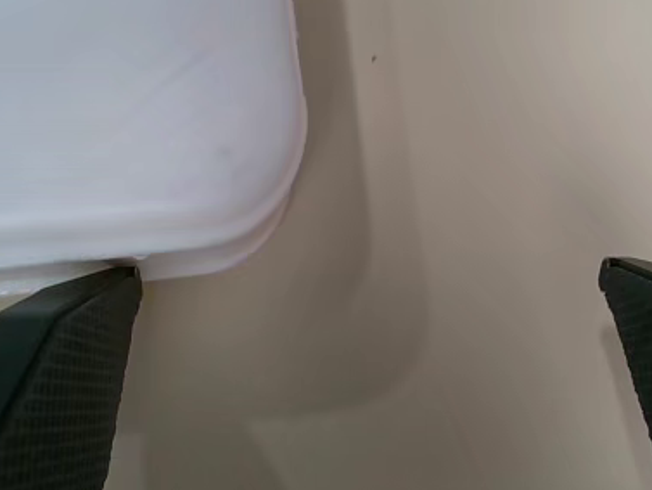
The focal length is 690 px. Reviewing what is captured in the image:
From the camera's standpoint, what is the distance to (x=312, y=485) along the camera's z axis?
10.2 centimetres

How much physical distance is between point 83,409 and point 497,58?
0.095 metres

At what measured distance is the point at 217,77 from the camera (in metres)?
0.096

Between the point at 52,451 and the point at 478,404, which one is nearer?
the point at 52,451

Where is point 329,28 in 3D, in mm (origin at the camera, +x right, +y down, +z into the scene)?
(1, -40, 125)

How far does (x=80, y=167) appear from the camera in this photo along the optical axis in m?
0.089

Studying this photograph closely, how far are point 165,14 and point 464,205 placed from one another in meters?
0.059

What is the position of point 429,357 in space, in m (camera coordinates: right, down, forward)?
(0.017, 0.018, 0.110)

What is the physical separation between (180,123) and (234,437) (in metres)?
0.047

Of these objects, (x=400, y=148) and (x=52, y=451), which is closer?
(x=52, y=451)

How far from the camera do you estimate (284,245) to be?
0.367 ft

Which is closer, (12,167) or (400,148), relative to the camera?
(12,167)

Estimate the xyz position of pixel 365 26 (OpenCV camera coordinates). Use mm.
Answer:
(7, -41, 126)

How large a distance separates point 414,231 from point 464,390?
0.028 m

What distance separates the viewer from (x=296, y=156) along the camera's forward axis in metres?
0.100

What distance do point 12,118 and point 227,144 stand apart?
29 mm

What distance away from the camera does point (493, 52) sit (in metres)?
0.128

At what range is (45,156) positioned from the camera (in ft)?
0.293

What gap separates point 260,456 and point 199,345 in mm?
19

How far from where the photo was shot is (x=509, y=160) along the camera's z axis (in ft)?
0.405

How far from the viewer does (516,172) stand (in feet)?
0.404
